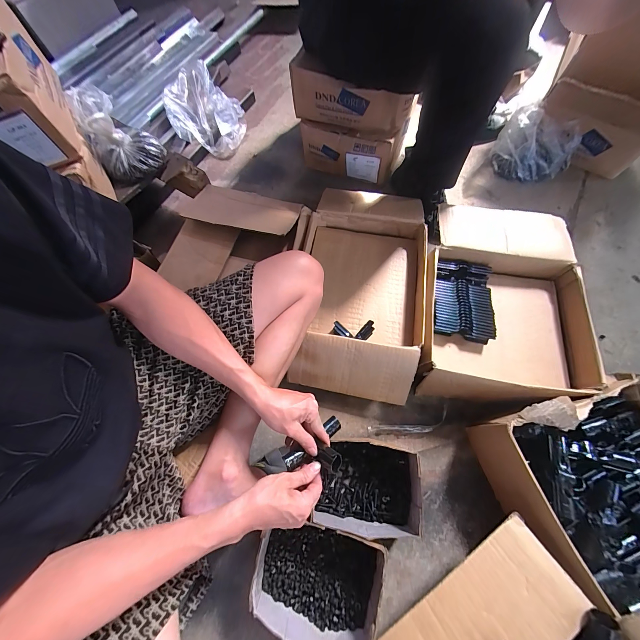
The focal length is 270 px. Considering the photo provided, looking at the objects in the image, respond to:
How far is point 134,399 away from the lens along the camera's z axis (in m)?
0.359

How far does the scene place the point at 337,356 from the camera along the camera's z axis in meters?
0.569

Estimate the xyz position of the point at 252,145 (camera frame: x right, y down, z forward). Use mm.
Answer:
(-226, -584, 915)

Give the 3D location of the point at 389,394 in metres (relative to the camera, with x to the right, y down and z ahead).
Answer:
(0.148, 0.159, 0.581)

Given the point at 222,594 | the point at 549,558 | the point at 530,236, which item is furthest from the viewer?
the point at 530,236

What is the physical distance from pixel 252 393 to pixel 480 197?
2.966 feet

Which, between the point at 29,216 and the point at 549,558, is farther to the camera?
the point at 549,558

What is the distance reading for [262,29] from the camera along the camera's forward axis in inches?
44.25

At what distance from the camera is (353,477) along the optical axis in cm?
57.2

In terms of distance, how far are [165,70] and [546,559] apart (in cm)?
160.2

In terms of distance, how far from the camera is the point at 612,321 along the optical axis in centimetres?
69.7

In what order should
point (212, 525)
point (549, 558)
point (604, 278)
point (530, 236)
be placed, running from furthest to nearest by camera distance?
point (604, 278) > point (530, 236) > point (549, 558) > point (212, 525)

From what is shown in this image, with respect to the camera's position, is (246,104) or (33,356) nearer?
(33,356)

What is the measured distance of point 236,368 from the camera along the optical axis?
1.371 feet

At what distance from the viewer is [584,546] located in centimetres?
45.3

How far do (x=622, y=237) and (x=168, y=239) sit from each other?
1.328m

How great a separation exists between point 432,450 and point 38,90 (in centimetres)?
98.5

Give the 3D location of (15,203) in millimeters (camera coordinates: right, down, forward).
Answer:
(-228, -87, 205)

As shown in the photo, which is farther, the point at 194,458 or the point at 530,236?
the point at 530,236

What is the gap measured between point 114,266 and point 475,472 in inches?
28.65

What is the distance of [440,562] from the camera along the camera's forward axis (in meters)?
0.521

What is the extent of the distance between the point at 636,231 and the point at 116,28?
1.869 m

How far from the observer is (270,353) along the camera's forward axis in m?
0.467
